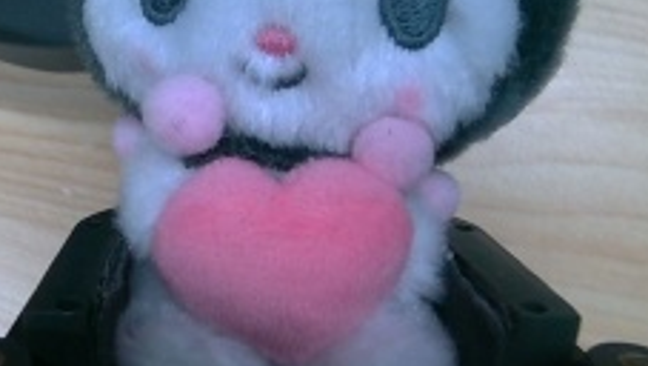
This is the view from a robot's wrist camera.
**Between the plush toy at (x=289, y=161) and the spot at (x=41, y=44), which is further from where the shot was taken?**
the spot at (x=41, y=44)

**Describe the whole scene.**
A fluffy white and dark plush character with a pink nose and a small smile holds a pink heart in front of its body. Black gripper parts sit on either side of it at the bottom of the view. The background is a light wood-grain surface, with a dark object at the upper left.

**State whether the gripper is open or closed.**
Open, with the toy between its jaws

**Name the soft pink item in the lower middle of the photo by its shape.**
A heart

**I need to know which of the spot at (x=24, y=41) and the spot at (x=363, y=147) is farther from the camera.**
the spot at (x=24, y=41)

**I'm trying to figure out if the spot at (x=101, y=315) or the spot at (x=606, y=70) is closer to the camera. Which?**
the spot at (x=101, y=315)

